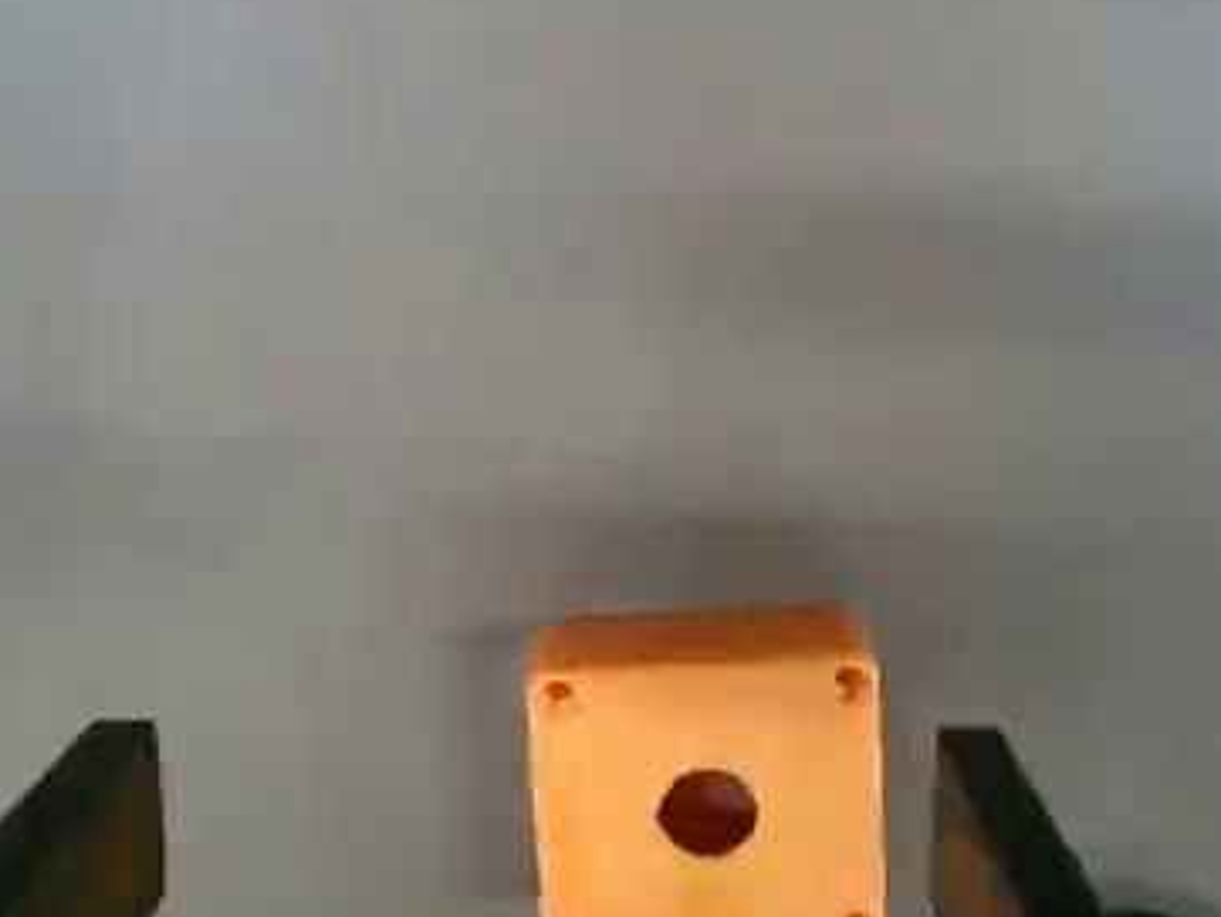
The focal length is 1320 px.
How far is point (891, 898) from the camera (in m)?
0.330
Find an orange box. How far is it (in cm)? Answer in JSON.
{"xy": [705, 742], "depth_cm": 28.5}
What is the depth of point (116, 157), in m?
0.298
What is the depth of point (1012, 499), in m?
0.315
